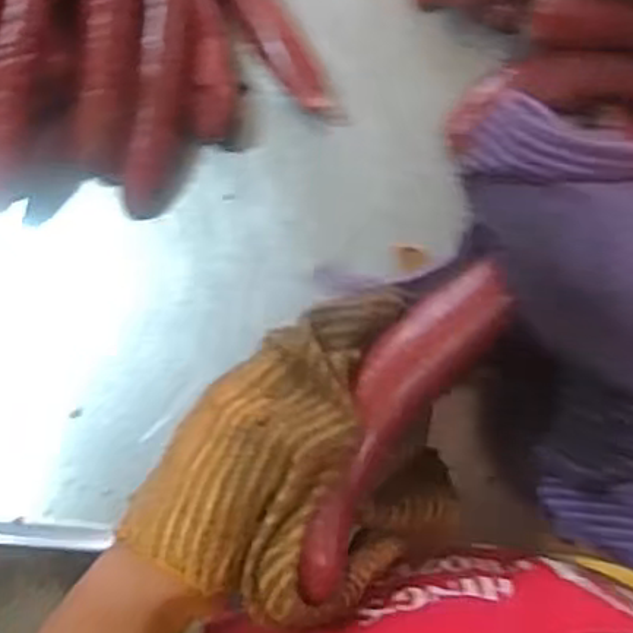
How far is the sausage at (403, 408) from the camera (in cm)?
45.1
